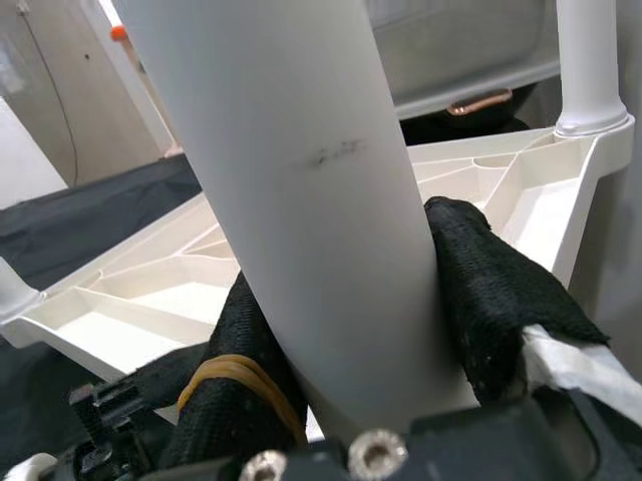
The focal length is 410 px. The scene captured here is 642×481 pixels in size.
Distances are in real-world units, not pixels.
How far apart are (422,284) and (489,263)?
1.1cm

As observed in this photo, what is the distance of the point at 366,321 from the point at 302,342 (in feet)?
0.036

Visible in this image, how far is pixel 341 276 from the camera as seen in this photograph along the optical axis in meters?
0.061

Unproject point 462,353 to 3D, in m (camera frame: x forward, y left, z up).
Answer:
(0.063, -0.022, -0.018)

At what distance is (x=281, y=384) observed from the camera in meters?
0.067

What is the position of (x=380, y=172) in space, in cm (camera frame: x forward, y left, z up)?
(6.2, -0.9, 0.9)

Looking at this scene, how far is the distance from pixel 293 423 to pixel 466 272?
0.037m

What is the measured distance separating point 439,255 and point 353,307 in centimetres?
2.0

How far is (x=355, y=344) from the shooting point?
0.213ft

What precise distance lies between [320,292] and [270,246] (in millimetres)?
10

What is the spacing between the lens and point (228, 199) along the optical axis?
0.063 m

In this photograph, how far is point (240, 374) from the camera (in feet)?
0.196

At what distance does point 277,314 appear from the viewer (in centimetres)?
6.6

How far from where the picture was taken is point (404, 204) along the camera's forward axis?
6.5 cm

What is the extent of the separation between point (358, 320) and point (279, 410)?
0.019 m

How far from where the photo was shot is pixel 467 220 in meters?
0.075

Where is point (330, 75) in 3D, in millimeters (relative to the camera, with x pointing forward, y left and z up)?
(57, -1, 22)

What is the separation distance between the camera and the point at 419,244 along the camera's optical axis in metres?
0.068
